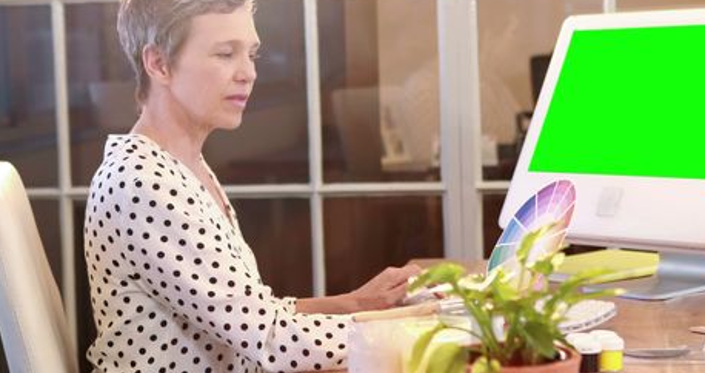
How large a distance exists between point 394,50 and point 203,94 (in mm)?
1310

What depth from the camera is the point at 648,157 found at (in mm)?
2166

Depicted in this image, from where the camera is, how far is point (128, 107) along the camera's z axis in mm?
3431

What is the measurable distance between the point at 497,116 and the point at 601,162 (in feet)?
3.46

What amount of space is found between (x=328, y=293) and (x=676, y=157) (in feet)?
4.76

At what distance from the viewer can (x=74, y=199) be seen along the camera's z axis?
3.44 metres

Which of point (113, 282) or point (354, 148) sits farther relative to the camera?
point (354, 148)

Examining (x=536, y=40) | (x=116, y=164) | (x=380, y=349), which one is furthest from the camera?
(x=536, y=40)

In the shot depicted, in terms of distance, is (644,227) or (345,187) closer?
(644,227)

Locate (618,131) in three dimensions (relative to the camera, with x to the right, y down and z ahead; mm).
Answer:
(446, -92, 2233)

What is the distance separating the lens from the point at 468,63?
3.27 meters

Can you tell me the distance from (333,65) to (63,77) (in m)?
0.71

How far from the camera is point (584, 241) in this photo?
2188 millimetres

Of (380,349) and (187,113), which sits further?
(187,113)

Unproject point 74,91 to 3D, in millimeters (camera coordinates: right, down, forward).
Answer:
(-722, -246, 3430)

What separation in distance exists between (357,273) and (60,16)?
1011mm

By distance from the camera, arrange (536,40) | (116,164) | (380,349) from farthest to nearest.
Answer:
(536,40), (116,164), (380,349)

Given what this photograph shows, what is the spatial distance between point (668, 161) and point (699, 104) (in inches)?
4.1

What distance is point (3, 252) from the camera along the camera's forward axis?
177cm

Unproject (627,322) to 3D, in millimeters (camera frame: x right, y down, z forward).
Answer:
(399, 198, 1938)

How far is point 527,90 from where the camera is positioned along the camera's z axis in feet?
10.8

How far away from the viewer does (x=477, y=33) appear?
10.7ft

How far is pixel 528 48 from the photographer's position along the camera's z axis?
10.7 ft
